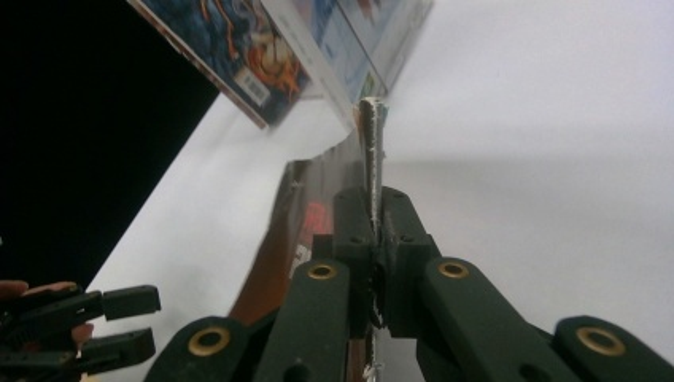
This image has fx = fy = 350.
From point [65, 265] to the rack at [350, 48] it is 48.7 inches.
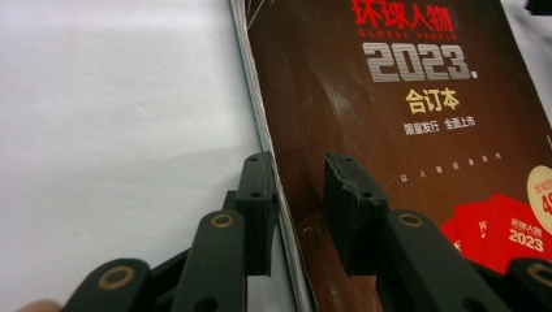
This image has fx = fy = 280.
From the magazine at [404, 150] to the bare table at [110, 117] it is 5.1 inches.
